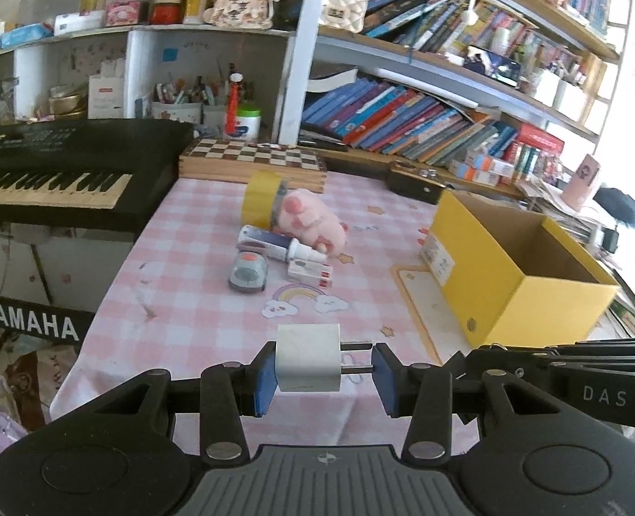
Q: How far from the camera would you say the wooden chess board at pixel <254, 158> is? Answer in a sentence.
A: I'd say 64.6 cm.
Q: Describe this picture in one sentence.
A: A black gripper holds a white plug adapter over a table with a pink checkered cloth, where a plush pig, small packages and an open yellow box sit in front of crowded bookshelves.
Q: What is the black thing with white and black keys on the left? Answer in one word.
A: Keyboard
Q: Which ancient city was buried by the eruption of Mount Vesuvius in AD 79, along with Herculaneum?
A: Pompeii
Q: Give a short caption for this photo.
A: Gripper holding a plug over a cluttered table
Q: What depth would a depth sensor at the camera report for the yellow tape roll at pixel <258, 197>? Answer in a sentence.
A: The camera is 46.0 cm from the yellow tape roll at pixel <258, 197>.
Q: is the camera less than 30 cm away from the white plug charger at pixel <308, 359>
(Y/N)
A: Y.
